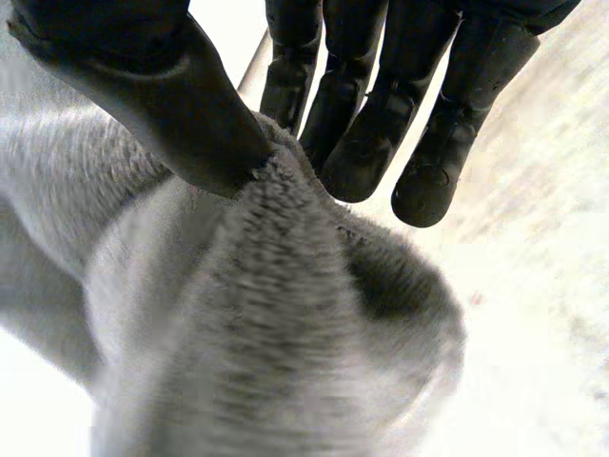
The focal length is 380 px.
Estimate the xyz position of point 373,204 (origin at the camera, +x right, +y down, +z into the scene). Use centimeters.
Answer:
(14.8, -4.3, 76.8)

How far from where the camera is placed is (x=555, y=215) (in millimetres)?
565

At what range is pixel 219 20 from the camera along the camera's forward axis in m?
0.852

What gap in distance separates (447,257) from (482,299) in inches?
3.58

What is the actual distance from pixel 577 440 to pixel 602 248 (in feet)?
0.954

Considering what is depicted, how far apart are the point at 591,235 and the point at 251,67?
83.5 centimetres

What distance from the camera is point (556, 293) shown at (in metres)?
0.568

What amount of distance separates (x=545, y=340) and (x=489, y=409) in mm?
139

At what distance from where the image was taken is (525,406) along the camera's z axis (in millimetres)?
600

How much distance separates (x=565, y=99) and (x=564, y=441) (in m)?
0.518

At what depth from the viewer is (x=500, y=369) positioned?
2.048 feet

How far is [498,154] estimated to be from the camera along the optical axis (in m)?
0.615

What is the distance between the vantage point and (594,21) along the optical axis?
52.8 centimetres

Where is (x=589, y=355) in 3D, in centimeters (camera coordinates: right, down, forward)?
(42.3, 19.1, 54.5)

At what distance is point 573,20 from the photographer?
1.785 ft

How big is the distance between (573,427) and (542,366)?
0.300 ft

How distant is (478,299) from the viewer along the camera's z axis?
643mm

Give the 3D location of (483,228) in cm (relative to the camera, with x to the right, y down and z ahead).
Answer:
(31.0, 0.6, 63.3)
